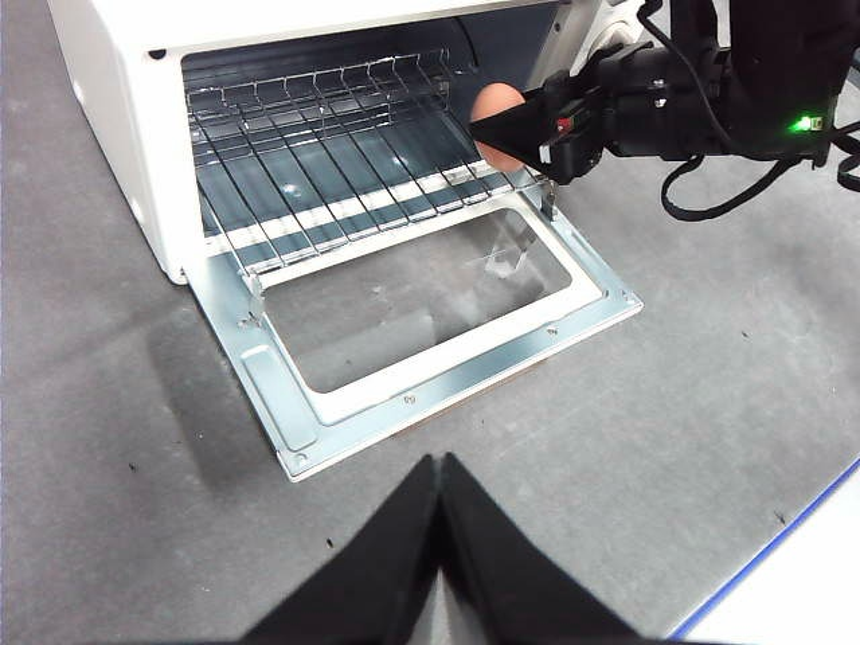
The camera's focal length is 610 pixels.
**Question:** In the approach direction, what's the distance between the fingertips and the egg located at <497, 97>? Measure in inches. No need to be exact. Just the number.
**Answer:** 13

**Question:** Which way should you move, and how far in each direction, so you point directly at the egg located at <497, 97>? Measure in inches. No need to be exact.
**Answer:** right by 2 and up by 3

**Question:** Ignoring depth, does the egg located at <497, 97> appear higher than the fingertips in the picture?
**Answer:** yes

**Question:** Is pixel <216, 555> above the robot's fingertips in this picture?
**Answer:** no

